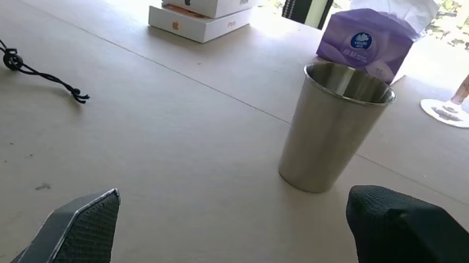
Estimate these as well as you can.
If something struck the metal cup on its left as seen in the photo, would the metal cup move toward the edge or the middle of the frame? the edge
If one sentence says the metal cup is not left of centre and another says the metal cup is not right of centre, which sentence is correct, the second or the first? the first
